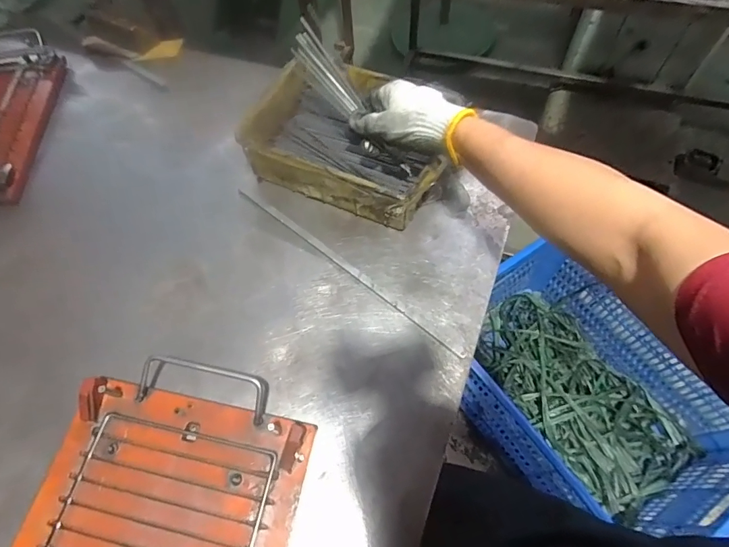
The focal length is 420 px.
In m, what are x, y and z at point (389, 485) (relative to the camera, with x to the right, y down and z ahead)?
(0.023, 0.204, 0.408)

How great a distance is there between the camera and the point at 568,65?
1.463 meters

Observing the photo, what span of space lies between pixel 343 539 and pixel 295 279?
0.271 m

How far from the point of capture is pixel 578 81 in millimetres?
1408

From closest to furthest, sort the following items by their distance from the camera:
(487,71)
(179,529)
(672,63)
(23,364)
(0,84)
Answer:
(179,529) → (23,364) → (0,84) → (672,63) → (487,71)

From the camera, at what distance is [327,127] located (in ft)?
1.838

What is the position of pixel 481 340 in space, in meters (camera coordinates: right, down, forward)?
(0.321, 0.185, 1.176)

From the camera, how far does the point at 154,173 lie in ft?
2.029

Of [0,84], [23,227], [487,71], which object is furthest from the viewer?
[487,71]

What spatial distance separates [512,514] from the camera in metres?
0.454

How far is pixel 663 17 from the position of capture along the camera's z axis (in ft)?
3.964

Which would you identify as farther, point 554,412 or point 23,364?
point 554,412

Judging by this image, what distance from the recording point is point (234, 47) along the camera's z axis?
1680 millimetres

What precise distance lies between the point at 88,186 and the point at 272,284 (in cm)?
33.0

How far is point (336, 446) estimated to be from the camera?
421mm

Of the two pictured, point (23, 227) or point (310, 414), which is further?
point (23, 227)

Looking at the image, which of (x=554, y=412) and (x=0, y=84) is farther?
(x=554, y=412)

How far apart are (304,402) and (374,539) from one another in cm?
14.1

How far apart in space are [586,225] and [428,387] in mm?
220

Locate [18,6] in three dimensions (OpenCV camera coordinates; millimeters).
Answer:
(-1696, -1307, 2016)

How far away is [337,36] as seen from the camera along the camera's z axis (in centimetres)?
176.0

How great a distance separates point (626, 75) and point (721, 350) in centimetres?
148.2

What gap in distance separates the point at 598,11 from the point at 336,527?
1.539 meters
